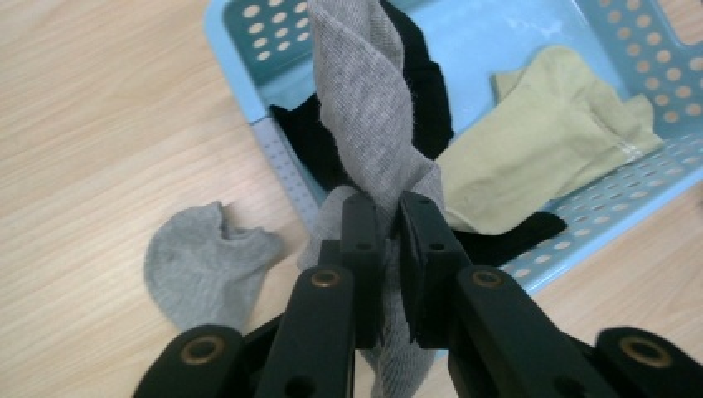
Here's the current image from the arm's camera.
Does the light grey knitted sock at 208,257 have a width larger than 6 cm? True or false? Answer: true
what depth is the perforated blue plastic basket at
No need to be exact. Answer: 28 cm
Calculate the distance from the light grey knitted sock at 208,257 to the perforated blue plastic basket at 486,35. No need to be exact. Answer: 27 cm
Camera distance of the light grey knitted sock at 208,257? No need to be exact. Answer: 22 cm
